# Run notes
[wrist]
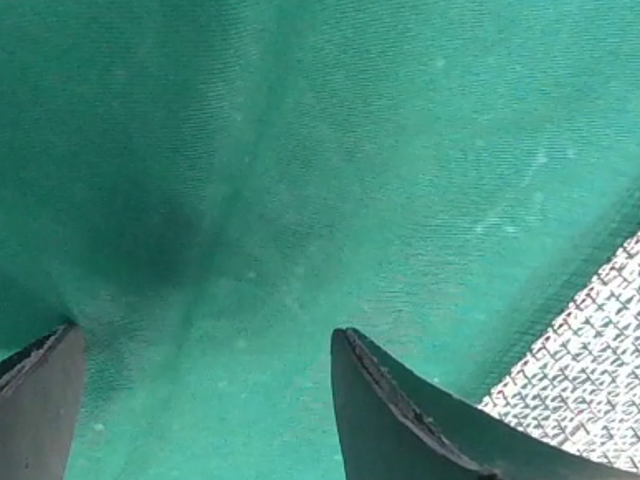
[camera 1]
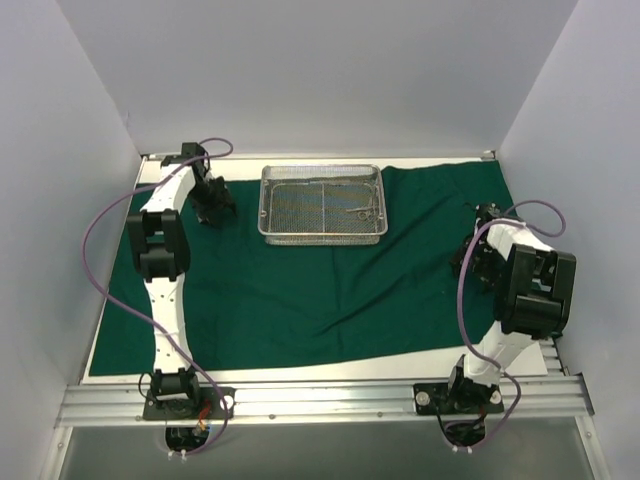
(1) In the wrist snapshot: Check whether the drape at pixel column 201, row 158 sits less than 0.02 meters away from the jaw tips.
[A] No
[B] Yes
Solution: A
